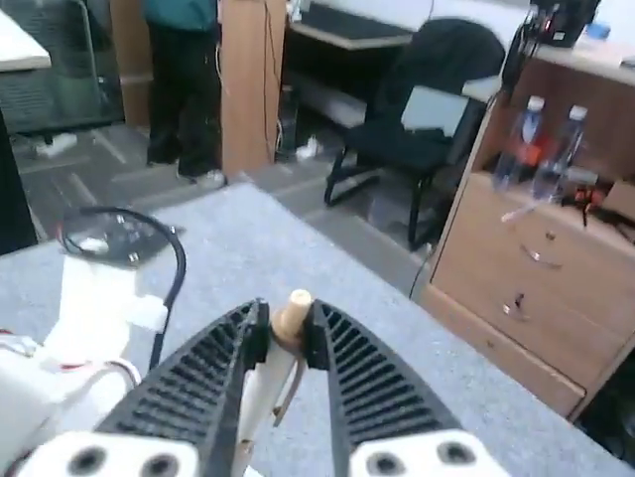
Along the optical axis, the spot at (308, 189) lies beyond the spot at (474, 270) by 79 centimeters.
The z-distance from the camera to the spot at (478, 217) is 110 centimeters.
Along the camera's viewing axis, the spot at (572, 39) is 85 centimeters out.
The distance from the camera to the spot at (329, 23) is 187 centimeters.
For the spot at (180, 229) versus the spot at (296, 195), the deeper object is the spot at (296, 195).
